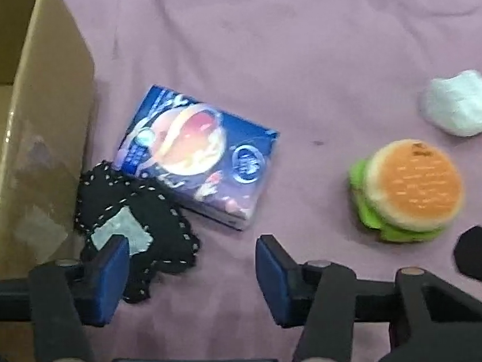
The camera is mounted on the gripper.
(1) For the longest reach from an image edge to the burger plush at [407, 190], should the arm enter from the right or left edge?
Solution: left
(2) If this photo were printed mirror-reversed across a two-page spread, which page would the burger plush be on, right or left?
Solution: left
